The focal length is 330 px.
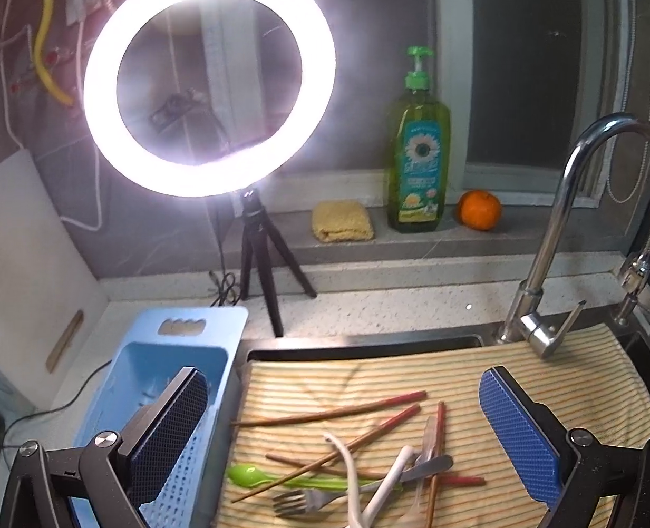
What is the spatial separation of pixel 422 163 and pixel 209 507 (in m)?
0.491

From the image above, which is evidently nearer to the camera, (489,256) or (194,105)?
(194,105)

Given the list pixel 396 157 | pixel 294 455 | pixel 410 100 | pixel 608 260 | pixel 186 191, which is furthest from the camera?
pixel 608 260

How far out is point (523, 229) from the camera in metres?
0.500

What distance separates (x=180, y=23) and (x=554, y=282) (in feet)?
2.457

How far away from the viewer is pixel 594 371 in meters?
0.300

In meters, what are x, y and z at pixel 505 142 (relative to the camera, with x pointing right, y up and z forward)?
(0.355, 0.246, 0.541)

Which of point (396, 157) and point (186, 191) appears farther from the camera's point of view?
point (396, 157)

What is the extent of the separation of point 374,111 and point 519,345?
16.88 inches

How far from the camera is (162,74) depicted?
318mm

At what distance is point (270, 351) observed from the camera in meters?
0.444

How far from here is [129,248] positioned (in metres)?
0.500

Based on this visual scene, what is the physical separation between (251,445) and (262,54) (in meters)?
0.541

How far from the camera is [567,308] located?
0.448 meters

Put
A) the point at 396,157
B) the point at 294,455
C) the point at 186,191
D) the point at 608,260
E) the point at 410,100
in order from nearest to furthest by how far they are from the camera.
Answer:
the point at 294,455, the point at 186,191, the point at 410,100, the point at 396,157, the point at 608,260

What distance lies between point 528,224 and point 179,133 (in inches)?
23.15

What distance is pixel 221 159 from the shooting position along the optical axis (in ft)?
1.102

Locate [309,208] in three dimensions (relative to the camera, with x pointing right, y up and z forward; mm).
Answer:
(-29, 101, 586)

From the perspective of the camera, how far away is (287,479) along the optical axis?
258mm

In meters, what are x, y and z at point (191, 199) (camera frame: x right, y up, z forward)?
(-0.200, 0.097, 0.452)

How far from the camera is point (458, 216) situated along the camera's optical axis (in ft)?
1.766

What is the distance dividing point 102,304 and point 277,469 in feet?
1.618

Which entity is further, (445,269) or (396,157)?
(445,269)
